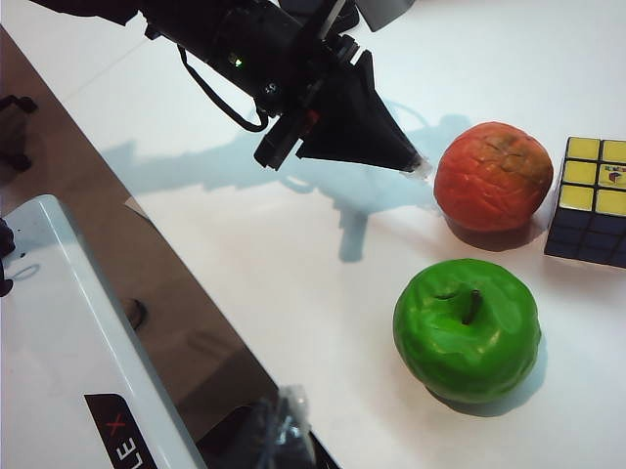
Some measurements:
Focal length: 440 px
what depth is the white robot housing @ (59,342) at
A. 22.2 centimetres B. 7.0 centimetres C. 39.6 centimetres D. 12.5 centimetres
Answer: C
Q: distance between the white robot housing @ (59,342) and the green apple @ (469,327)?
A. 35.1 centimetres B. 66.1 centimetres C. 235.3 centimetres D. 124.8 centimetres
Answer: A
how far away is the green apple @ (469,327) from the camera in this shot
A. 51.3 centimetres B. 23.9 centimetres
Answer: B
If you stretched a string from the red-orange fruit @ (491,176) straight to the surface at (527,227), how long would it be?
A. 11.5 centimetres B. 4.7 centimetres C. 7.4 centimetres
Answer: C
